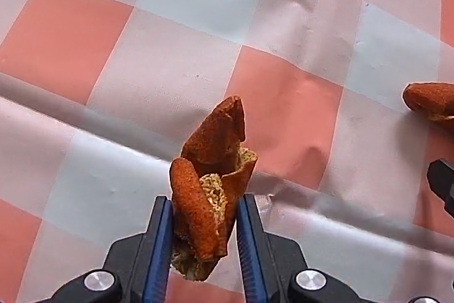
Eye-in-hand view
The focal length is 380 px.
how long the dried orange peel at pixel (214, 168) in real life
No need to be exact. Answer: 2 inches.
